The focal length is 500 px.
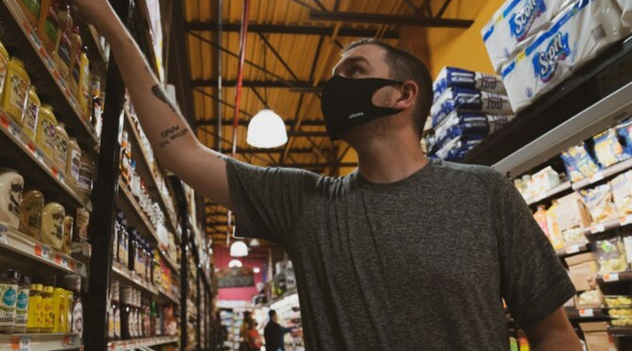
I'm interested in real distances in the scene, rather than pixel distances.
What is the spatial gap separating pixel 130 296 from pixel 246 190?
2.10 meters

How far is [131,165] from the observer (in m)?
3.02

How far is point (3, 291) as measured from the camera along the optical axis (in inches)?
54.9

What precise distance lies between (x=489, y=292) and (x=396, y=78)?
68 cm

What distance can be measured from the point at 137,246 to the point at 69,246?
141 cm

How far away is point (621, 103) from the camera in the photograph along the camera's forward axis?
2464 mm

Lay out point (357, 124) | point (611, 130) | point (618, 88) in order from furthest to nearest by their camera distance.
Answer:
point (611, 130) > point (618, 88) > point (357, 124)

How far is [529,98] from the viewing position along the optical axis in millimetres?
3092

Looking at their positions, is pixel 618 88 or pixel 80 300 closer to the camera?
pixel 80 300

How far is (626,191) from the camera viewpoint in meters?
3.11

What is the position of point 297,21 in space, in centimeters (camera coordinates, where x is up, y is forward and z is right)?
(261, 856, -31)

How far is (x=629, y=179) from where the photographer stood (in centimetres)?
311

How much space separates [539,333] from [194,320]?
9281 mm

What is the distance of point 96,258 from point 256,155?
511 inches

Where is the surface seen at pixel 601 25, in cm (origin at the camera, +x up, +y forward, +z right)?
(74, 249, 140)

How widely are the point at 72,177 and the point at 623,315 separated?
323 cm

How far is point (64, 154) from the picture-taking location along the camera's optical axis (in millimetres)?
1822

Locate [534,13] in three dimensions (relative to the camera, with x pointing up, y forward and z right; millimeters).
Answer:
(980, 3067, 1325)

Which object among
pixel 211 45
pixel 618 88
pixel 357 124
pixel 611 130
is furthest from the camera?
pixel 211 45

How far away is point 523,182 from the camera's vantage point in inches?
165

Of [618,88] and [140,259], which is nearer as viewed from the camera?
[618,88]

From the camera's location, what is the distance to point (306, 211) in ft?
4.75

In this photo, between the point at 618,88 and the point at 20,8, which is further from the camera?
the point at 618,88
